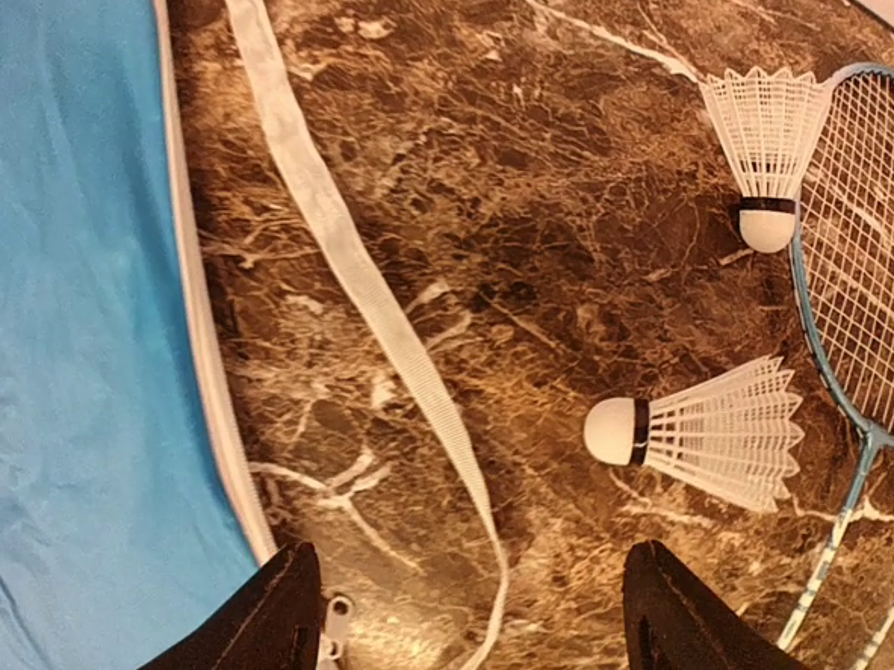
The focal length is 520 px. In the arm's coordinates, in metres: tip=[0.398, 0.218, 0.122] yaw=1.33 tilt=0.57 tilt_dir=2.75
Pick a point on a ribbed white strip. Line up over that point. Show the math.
Ribbed white strip: pixel (300, 164)
Going straight down, the gripper lands at: (448, 469)
Gap right in the image ~ -0.063 m
Gap up in the image ~ 0.125 m
Image right, in the arm's axes = (cos(yaw), sin(yaw)) = (cos(1.33), sin(1.33)) = (0.238, 0.971)
Image up, in the arm's axes = (-sin(yaw), cos(yaw)) = (-0.971, 0.238)
Move = gap right * image right + gap up * image up = -0.063 * (0.238, 0.971) + 0.125 * (-0.971, 0.238) = (-0.136, -0.031) m
New position = tip + move = (0.398, 0.218) + (-0.136, -0.031) = (0.262, 0.187) m
Length of the move = sqrt((-0.136)**2 + (-0.031)**2) = 0.139 m
Already lined up (within 0.02 m)? 0.139 >= 0.02, so no
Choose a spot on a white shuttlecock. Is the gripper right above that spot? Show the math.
White shuttlecock: pixel (720, 436)
Going straight down, the gripper lands at: (448, 469)
Gap right in the image ~ 0.097 m
Gap up in the image ~ 0.013 m
Image right, in the arm's axes = (cos(yaw), sin(yaw)) = (cos(1.33), sin(1.33)) = (0.238, 0.971)
Image up, in the arm's axes = (-sin(yaw), cos(yaw)) = (-0.971, 0.238)
Move = gap right * image right + gap up * image up = 0.097 * (0.238, 0.971) + 0.013 * (-0.971, 0.238) = (0.010, 0.097) m
New position = tip + move = (0.398, 0.218) + (0.010, 0.097) = (0.408, 0.315) m
Length of the move = sqrt(0.010**2 + 0.097**2) = 0.098 m
Lined up (within 0.02 m)? 0.098 >= 0.02, so no
